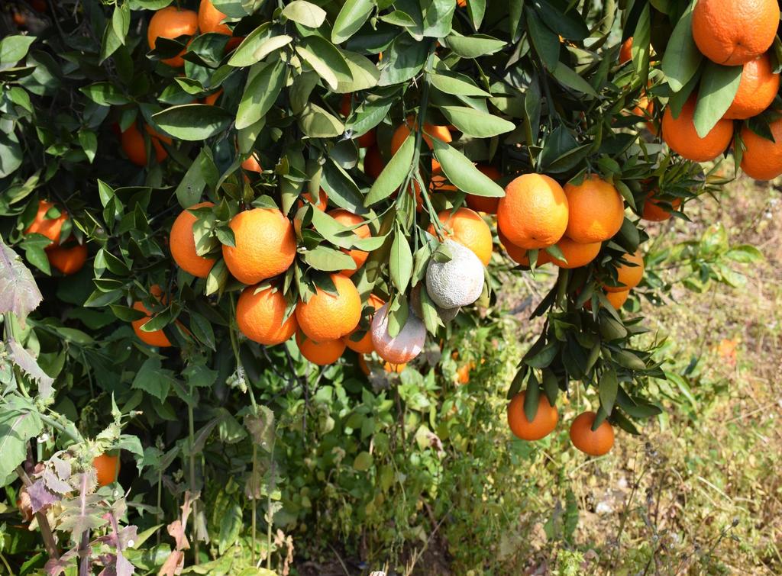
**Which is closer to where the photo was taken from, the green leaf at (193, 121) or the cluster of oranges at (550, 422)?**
the green leaf

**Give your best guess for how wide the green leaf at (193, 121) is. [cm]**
4.0 cm

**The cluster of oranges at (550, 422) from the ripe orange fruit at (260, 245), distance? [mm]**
575 mm

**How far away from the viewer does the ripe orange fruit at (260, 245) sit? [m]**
1.234 m

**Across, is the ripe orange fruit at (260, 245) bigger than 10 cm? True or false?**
false

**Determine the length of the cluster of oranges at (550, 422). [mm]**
151 mm

